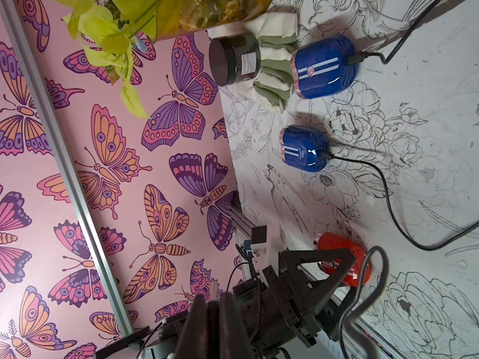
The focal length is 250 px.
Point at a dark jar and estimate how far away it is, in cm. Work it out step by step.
Pixel: (235, 55)
Edges: (209, 63), (260, 55)
Apparent size = sqrt((260 - 209)^2 + (63 - 55)^2) = 52 px
Physical size: about 8.2 cm
Distance from the camera = focal length * physical size / apparent size = 250 * 8.2 / 52 = 39.4 cm
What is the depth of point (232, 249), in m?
0.827
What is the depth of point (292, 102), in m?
0.367
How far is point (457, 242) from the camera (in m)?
0.214
